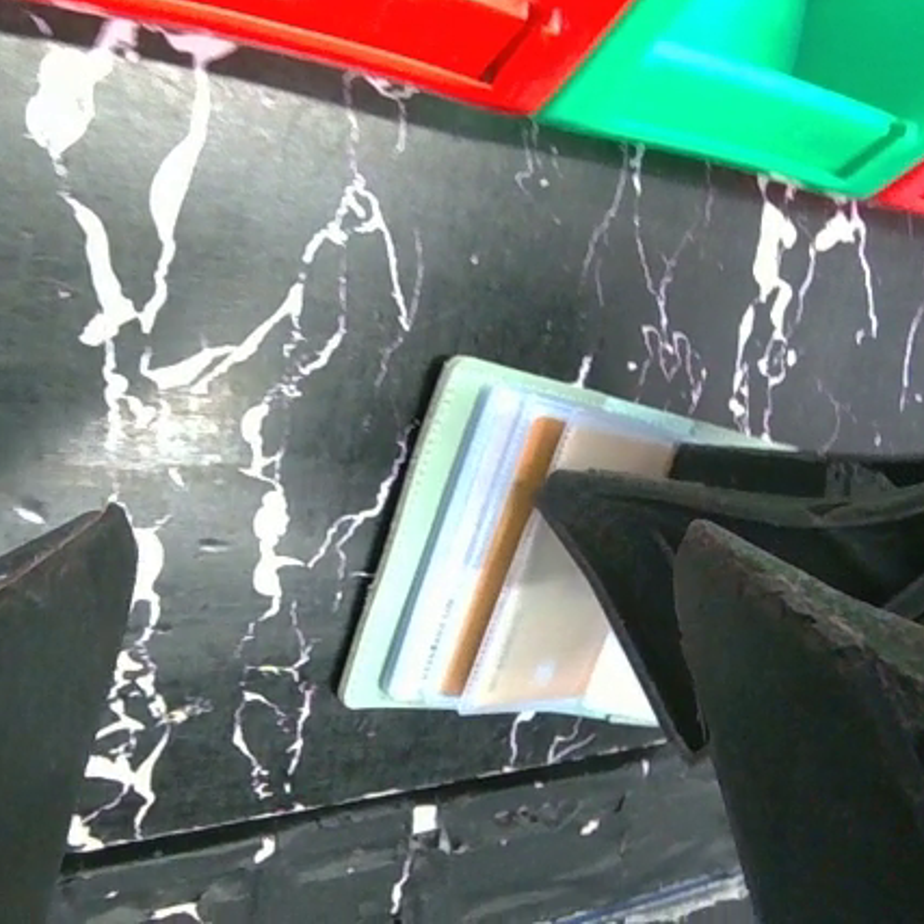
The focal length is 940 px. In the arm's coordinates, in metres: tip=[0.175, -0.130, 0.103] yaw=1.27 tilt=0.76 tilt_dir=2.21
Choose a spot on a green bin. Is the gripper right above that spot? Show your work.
Green bin: at (858, 9)
Where the gripper would land: (213, 392)
Error right in the picture ≈ 0.186 m
Error up in the picture ≈ 0.095 m
Picture right, in the arm's axes = (cos(yaw), sin(yaw)) = (cos(1.27), sin(1.27)) = (0.296, 0.955)
Picture up, in the arm's axes = (-sin(yaw), cos(yaw)) = (-0.955, 0.296)
Move = error right × picture right + error up × picture up = 0.186 × (0.296, 0.955) + 0.095 × (-0.955, 0.296) = (-0.036, 0.206) m
Target = tip + move = (0.175, -0.130) + (-0.036, 0.206) = (0.139, 0.076) m
Distance to move = √((-0.036)² + 0.206²) = 0.209 m
Lined up (within 0.02 m)? 0.209 ≥ 0.02, so no
